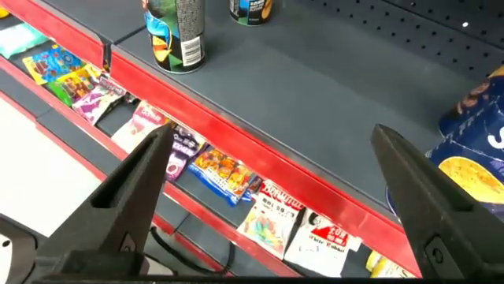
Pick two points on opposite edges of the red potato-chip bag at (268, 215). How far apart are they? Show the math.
Actual span ≈ 10.8 cm
Opposite edges: (253, 207), (291, 228)
Apparent span = √((291 - 253)² + (228 - 207)²) = 43 px
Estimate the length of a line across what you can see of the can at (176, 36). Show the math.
Actual span ≈ 6.0 cm
Opposite edges: (149, 36), (202, 36)
Apparent span = 202 - 149 = 53 px
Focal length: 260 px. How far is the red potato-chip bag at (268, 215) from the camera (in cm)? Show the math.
Depth = focal length · actual span / apparent span = 260 · 10.8 / 43 = 65.3 cm
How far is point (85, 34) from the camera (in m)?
0.36
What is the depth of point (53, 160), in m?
1.25
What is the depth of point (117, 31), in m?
0.36
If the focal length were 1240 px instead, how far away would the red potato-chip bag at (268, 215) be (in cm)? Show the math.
Depth = focal length · actual span / apparent span = 1240 · 10.8 / 43 = 311.4 cm
